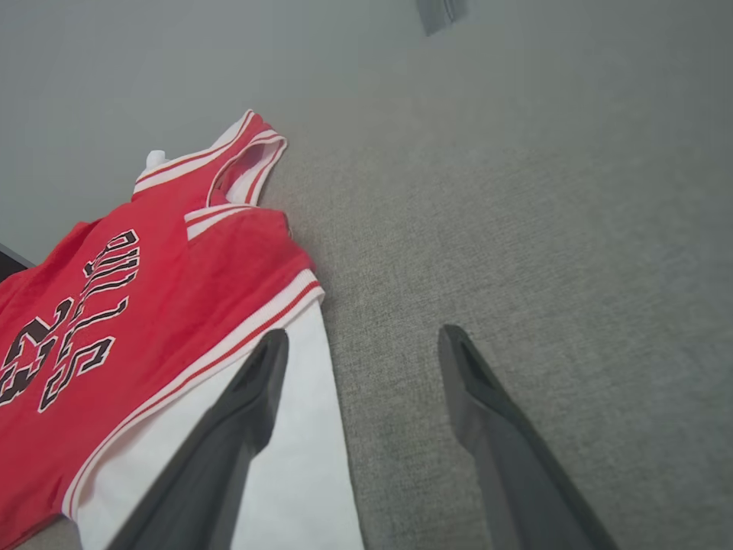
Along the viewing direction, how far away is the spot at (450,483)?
Close to 11.7 cm.
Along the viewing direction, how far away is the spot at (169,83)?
Close to 60.2 cm.
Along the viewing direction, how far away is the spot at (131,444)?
Close to 15.9 cm.
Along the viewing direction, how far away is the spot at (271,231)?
Close to 18.4 cm.
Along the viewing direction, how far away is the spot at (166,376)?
Close to 17.6 cm.
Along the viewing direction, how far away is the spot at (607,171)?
Close to 16.3 cm.
